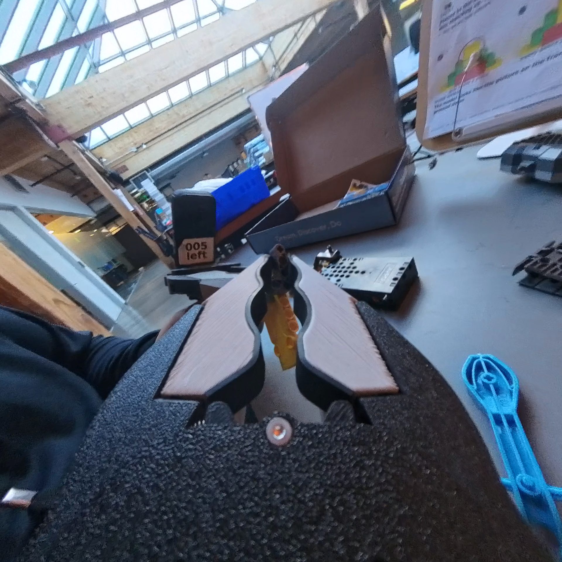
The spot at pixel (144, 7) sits 385.3 centimeters from the camera.
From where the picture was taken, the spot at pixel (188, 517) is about 4.0 centimeters away.
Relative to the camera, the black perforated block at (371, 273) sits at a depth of 26.0 centimeters.
